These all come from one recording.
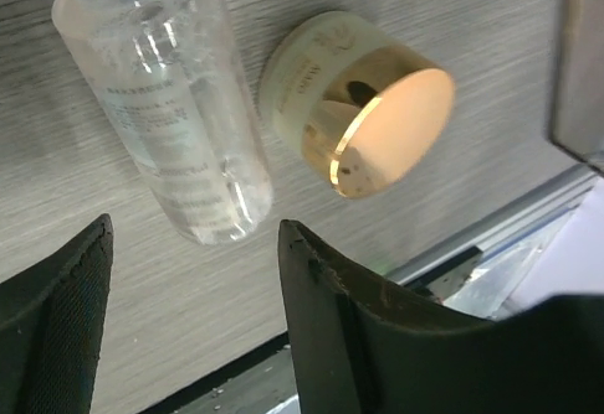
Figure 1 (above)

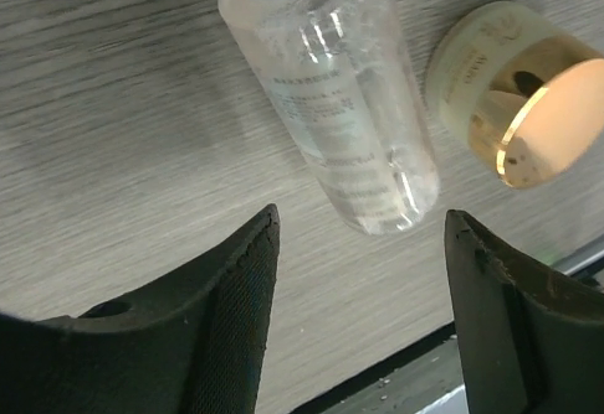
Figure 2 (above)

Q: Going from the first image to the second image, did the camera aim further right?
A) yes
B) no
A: B) no
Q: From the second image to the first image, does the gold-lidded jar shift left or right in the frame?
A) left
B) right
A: A) left
